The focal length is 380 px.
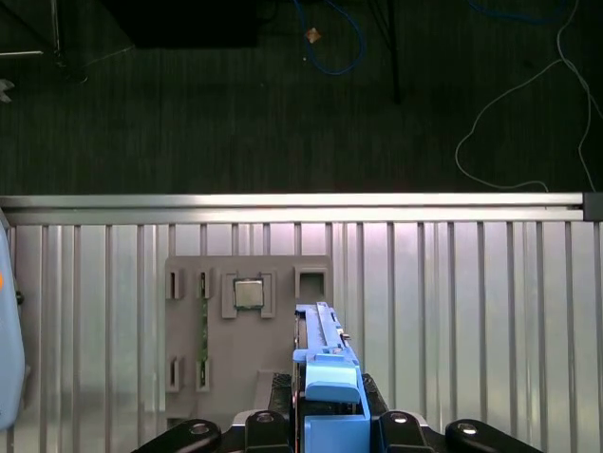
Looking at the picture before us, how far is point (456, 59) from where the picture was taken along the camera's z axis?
4.380 ft

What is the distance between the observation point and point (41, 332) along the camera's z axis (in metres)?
0.461

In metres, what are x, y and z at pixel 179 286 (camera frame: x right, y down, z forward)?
(-0.145, 0.071, 0.446)

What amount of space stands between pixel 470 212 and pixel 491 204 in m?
0.030

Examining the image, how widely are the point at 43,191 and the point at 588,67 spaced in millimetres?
1982

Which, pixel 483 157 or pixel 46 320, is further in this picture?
pixel 483 157

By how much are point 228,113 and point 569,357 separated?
116.0 cm

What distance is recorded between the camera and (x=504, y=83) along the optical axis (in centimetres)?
134.0

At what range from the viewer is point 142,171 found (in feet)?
4.217

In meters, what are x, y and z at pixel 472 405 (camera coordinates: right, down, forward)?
(0.221, 0.231, 0.478)

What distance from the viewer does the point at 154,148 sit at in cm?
128.9

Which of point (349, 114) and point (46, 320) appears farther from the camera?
point (349, 114)

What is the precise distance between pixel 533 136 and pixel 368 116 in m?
0.600

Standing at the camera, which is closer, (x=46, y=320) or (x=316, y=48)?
(x=46, y=320)

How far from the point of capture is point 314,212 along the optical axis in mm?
481

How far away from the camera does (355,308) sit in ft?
1.566

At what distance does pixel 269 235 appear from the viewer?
0.478 meters

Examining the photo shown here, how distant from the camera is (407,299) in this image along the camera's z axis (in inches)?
18.91

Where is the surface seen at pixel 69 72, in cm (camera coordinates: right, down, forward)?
(-77.6, -51.5, 125.0)

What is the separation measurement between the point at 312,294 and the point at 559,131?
1.338 m

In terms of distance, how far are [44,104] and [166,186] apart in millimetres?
505
